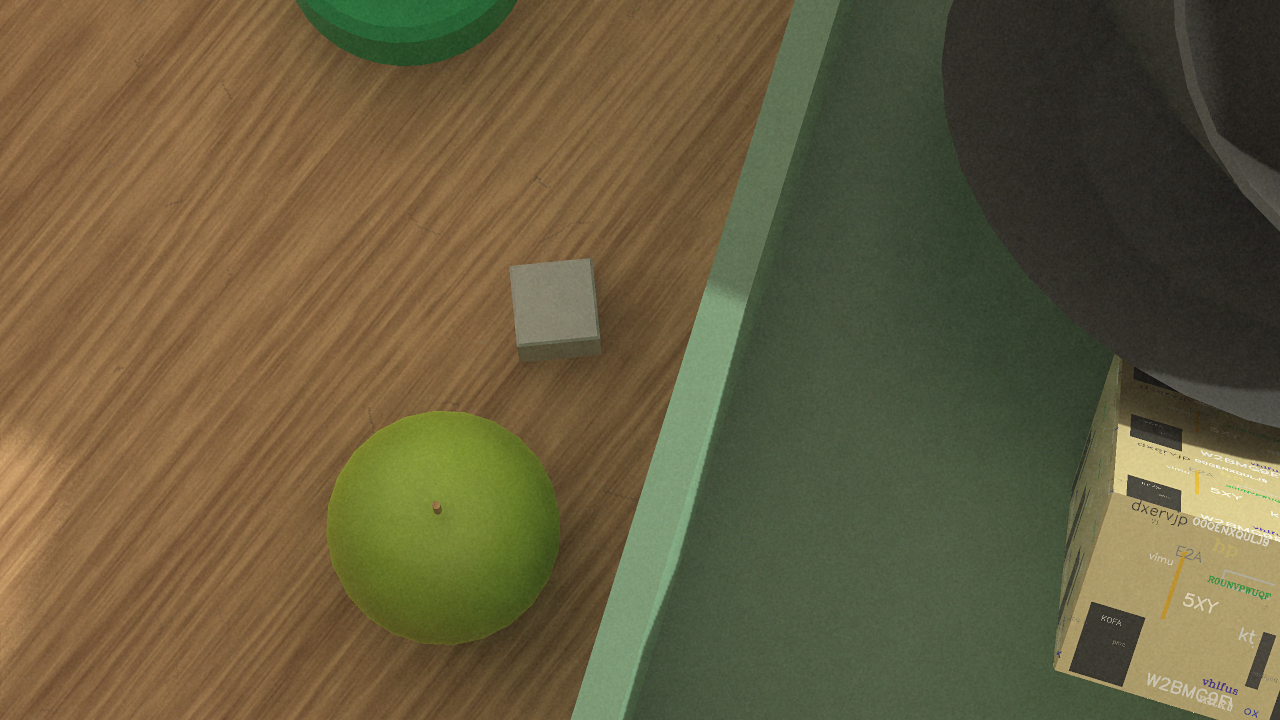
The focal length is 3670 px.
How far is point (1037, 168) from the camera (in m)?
1.110
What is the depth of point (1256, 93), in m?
1.122
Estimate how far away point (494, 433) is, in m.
1.142
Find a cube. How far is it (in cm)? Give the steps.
Position in the image: (555, 310)
Edges: (550, 262), (560, 358)
Apparent size = √((560 - 550)² + (358 - 262)²) = 97 px
Physical size ≈ 3.2 cm
Distance from the camera = focal length × physical size / apparent size = 3670 × 3.2 / 97 = 121.1 cm
